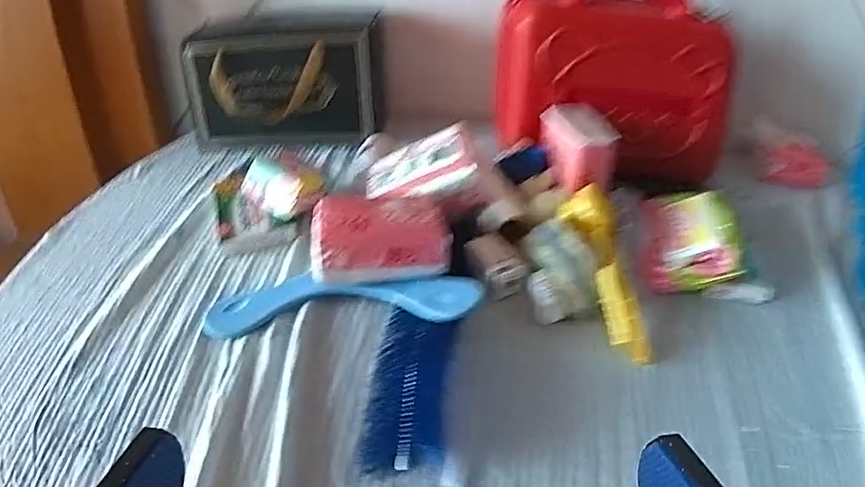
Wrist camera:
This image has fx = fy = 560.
the deep blue brush near (409,372) - width (centimetres): 5.9
d(the red mini suitcase near (657,64), the deep blue brush near (409,372)) (centimetres): 46.9
sensor-to-black box near (269,77) distance (centimetres): 70.3
which nearer the deep blue brush near (409,372) or the red mini suitcase near (657,64): deep blue brush
